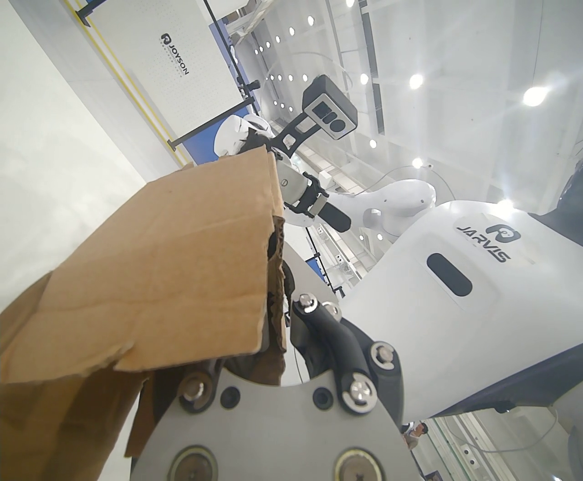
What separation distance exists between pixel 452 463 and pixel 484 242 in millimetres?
6756

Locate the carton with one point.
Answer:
(159, 273)

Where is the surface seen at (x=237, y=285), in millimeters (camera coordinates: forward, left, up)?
(62, 12, -12)

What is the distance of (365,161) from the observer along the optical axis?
5.969 m

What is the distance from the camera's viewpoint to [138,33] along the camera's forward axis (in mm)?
1906

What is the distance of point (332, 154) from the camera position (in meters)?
6.795

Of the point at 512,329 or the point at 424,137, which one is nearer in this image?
the point at 512,329

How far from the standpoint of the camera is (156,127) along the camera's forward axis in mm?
2448

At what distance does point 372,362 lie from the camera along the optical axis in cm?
6.9

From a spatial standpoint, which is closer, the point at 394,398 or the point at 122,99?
the point at 394,398

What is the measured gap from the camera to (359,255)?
6.164 metres

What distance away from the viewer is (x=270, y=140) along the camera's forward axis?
303 mm

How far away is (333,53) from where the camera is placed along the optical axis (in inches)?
192.13

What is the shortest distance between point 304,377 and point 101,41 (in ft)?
10.470

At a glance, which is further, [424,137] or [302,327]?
[424,137]

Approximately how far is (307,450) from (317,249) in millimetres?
4009

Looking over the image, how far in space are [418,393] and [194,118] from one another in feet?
9.882

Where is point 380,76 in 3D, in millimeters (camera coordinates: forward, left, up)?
(4305, -2116, 3468)
